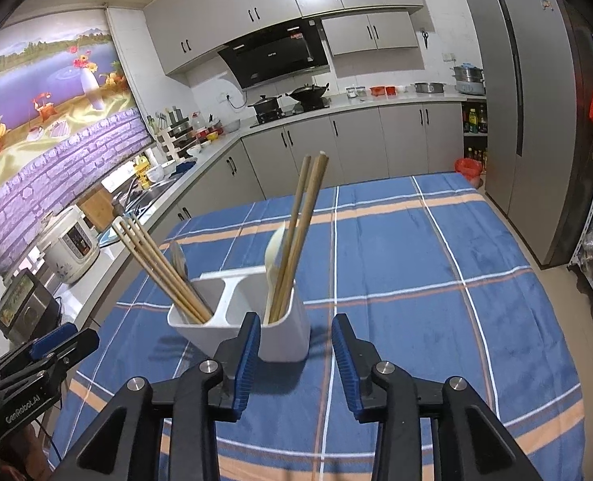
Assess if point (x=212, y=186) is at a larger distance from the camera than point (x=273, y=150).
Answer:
no
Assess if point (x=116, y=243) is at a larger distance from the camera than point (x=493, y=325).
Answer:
yes
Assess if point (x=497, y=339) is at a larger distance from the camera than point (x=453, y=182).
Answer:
no
